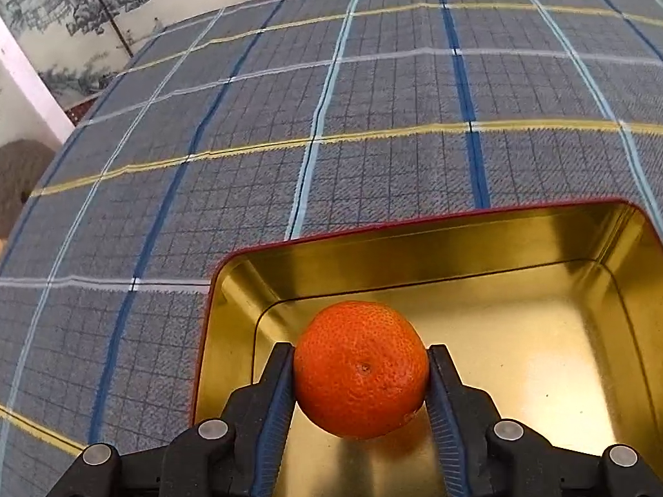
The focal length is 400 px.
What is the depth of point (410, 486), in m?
0.14
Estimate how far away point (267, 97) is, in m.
0.30
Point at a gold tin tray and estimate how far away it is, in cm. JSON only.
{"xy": [562, 310], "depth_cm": 16.1}
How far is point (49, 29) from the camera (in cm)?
91.1
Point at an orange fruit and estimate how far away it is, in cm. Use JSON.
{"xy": [361, 360], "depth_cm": 10.0}
